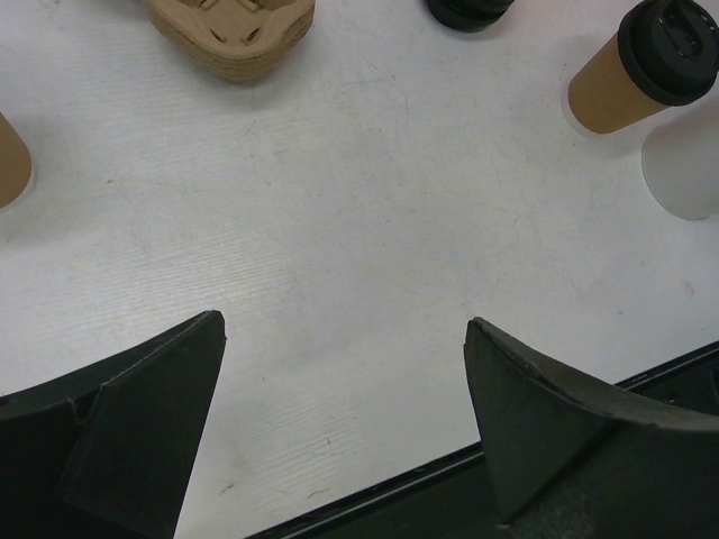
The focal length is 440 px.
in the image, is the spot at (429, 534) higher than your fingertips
no

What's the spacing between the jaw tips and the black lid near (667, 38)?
~35.3 centimetres

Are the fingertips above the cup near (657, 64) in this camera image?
no

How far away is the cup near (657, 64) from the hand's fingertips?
~33.7 centimetres

